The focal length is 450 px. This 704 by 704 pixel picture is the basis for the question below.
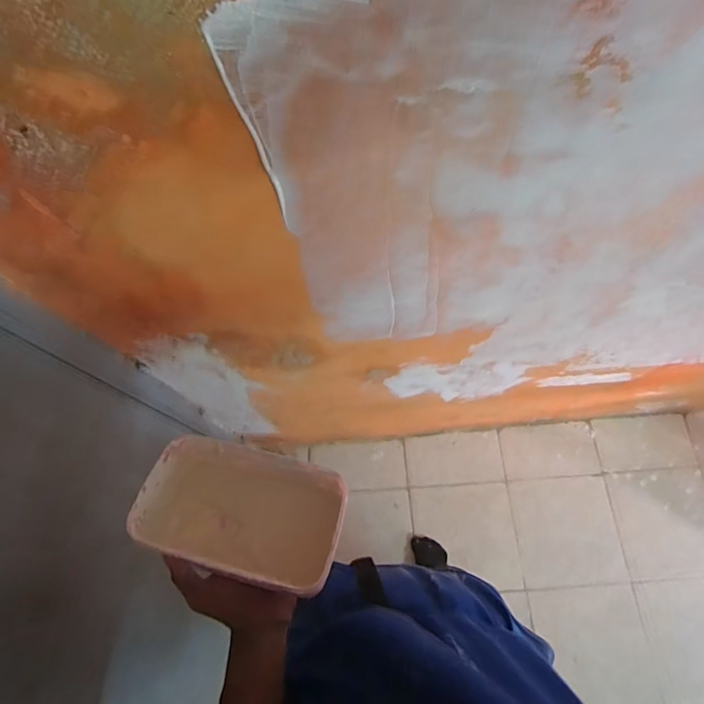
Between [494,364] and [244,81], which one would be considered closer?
[244,81]

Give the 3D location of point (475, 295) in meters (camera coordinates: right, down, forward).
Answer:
(0.140, -0.064, 0.511)

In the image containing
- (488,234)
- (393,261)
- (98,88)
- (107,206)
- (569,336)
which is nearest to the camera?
(98,88)

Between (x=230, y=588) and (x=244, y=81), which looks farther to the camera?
(x=230, y=588)

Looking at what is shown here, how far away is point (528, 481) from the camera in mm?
1407

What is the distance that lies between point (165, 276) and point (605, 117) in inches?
14.78

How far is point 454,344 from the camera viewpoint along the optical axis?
2.182 ft

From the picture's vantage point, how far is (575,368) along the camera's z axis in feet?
2.740

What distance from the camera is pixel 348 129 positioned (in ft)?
0.917

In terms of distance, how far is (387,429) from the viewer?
1348 millimetres

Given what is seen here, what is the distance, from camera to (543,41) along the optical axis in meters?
0.236

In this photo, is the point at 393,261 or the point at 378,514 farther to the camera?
the point at 378,514

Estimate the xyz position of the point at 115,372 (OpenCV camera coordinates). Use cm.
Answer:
(-31.3, 2.8, 59.4)

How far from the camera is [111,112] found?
0.257 m

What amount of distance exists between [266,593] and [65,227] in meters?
0.366

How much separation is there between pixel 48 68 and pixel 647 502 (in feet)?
5.305

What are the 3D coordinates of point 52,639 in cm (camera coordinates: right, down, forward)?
(-29.5, 28.4, 44.3)

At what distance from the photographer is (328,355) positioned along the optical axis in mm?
654

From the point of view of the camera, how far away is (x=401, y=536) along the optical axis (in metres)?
1.321

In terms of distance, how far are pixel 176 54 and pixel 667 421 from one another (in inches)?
61.52

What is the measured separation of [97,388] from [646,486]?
147.6cm

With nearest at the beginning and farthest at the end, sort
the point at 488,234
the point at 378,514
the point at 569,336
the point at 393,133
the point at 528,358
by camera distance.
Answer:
the point at 393,133 < the point at 488,234 < the point at 569,336 < the point at 528,358 < the point at 378,514

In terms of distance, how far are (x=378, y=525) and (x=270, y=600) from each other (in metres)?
0.956
